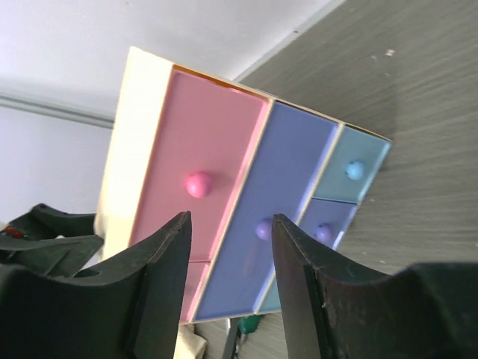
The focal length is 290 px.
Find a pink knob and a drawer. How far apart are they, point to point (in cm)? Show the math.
Pink knob: at (198, 183), depth ≈ 21.8 cm
Drawer: at (297, 137), depth ≈ 24.7 cm
Difference across the image ≈ 8.9 cm
Depth difference = 24.7 − 21.8 = 2.9 cm
Total distance = √(difference across the image² + depth difference²) = √(8.9² + 2.9²) = 9.4 cm
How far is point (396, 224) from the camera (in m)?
0.290
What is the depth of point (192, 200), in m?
0.230
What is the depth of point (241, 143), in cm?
22.6
